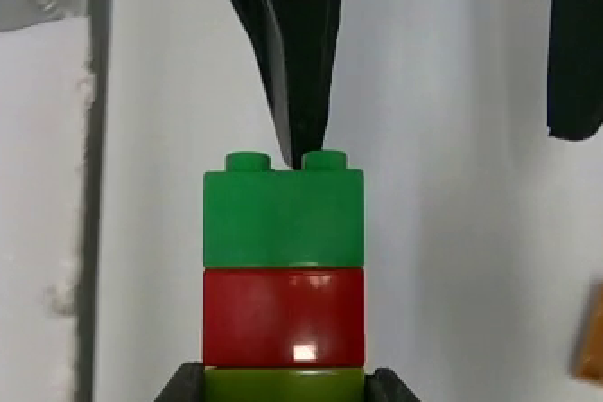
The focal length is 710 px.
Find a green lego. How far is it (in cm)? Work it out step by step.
Pixel: (266, 218)
Edge pixels: (203, 210), (362, 208)
Size in pixels = √((362 - 203)² + (210 - 208)²) = 159 px
Physical size ≈ 3.1 cm
Depth = focal length × physical size / size in pixels = 710 × 3.1 / 159 = 13.8 cm
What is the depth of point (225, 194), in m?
0.138
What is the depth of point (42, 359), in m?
0.274
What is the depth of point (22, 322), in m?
0.279
